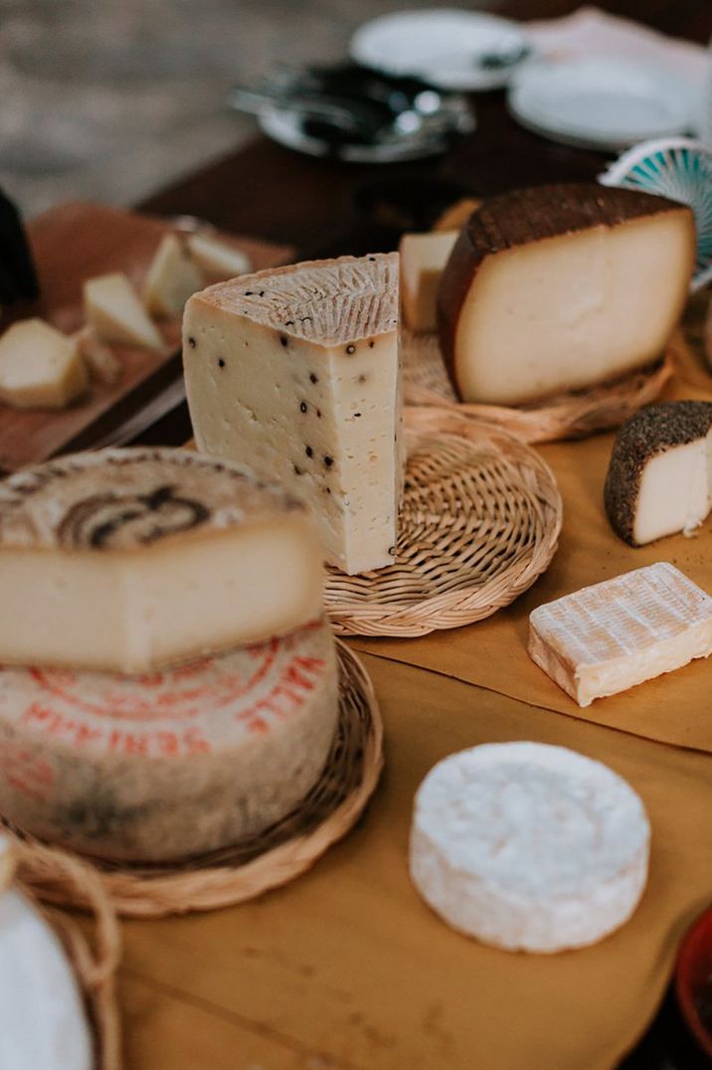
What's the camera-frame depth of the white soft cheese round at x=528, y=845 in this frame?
The white soft cheese round at x=528, y=845 sits about 904mm away.
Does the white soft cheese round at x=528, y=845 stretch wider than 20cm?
No.
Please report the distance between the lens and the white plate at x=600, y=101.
1730mm or so.
